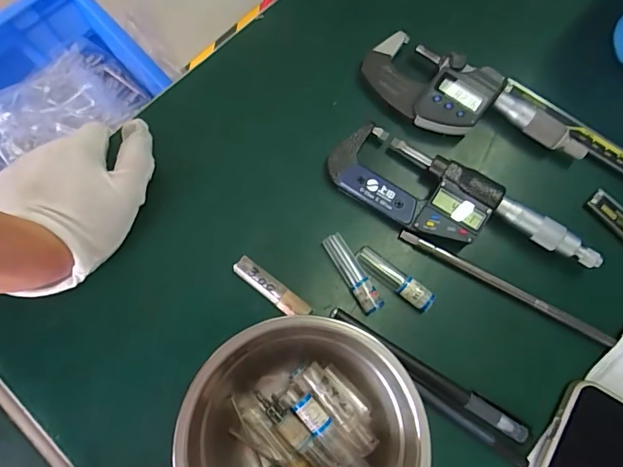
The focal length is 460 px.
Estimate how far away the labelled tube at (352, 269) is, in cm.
30.2
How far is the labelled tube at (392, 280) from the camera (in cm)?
30.2
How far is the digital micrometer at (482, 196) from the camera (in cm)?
30.8
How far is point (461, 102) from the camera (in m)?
0.31
